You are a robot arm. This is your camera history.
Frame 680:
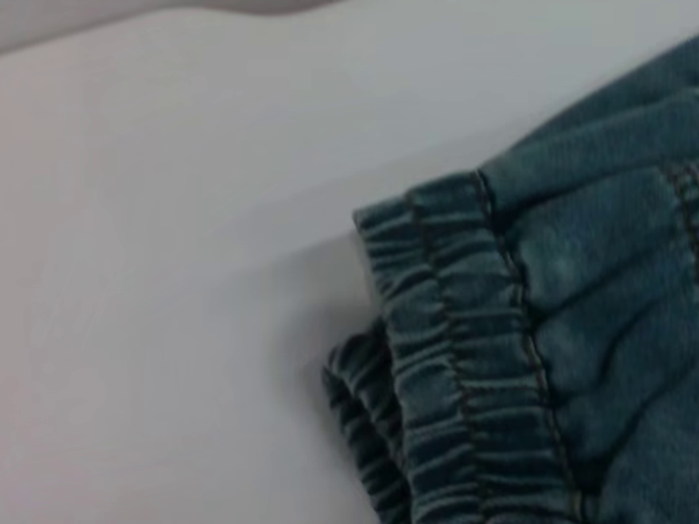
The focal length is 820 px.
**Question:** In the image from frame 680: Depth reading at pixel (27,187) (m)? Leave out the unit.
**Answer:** 0.289

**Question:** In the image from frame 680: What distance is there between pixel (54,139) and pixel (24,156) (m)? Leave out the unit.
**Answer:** 0.012

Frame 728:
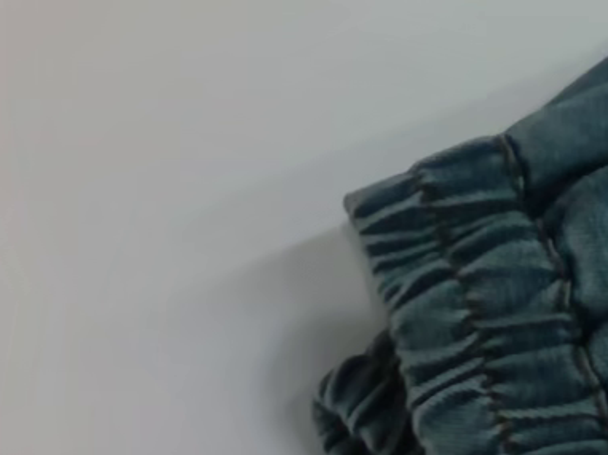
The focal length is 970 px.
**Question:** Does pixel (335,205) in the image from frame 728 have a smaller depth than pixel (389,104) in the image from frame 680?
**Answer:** yes

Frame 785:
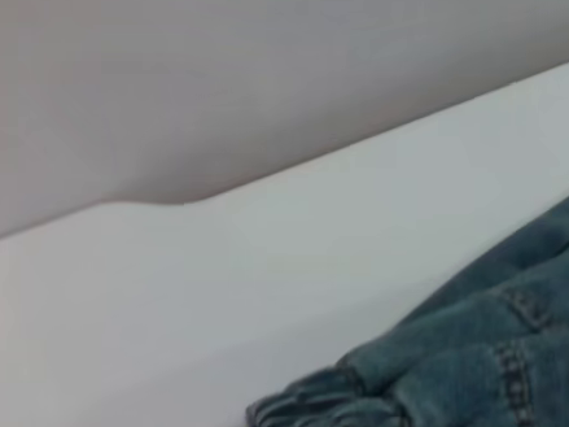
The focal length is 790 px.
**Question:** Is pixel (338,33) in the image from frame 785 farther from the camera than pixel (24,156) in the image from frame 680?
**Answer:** yes

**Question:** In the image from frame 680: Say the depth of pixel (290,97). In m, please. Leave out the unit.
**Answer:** 0.300

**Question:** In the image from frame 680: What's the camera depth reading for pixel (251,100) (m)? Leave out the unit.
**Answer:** 0.301

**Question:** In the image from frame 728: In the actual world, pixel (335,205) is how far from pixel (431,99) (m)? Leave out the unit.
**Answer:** 0.042

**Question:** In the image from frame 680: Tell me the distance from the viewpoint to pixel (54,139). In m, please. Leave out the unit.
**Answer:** 0.299

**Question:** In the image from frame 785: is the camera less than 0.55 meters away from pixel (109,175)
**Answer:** yes

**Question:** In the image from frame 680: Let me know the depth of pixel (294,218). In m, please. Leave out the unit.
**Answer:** 0.274

